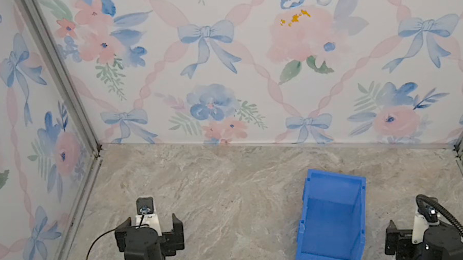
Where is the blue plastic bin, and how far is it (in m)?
(333, 212), 1.064 m
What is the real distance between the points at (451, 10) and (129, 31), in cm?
78.9
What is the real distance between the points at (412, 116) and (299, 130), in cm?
34.4
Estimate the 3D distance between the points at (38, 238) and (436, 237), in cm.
90.2
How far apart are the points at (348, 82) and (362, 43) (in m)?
0.119
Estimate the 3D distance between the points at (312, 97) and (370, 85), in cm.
16.3
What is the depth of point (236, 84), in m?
1.086
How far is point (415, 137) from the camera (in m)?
1.240
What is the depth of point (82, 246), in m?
1.006
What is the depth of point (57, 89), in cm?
105.4
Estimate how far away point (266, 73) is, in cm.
106.9
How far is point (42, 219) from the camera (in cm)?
98.2
